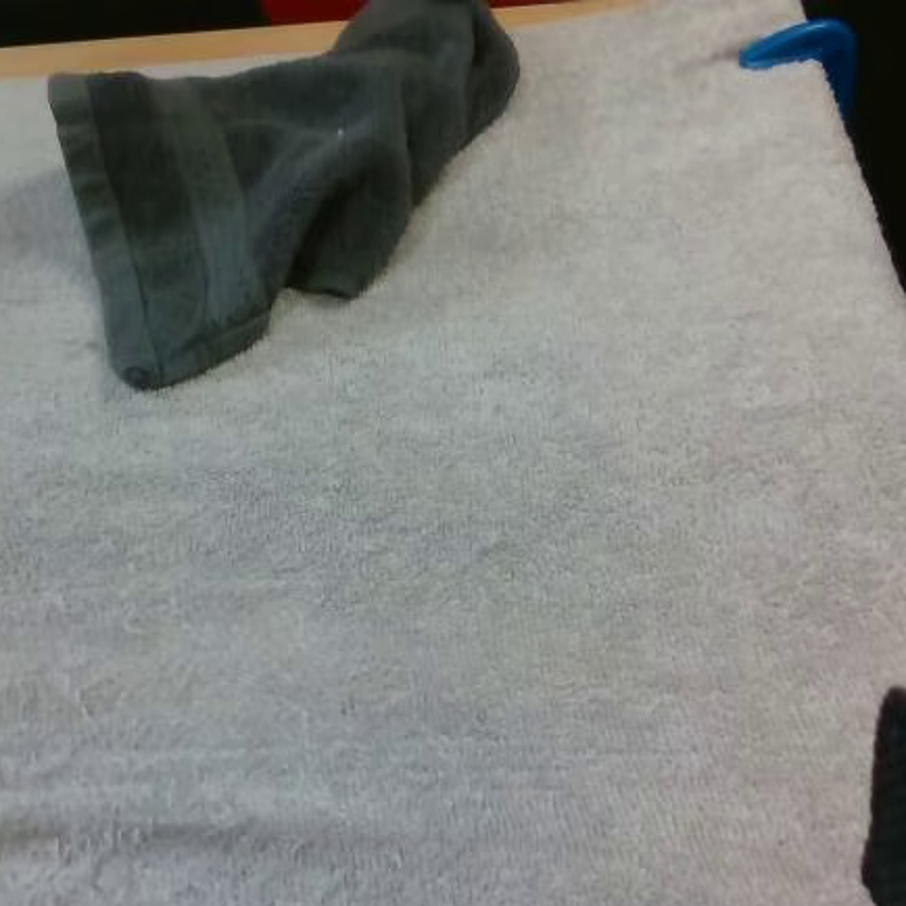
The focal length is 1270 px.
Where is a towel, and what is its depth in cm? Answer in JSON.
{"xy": [234, 188], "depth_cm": 54.5}
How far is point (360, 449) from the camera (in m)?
0.460
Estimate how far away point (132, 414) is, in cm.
48.8
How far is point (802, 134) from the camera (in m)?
0.558
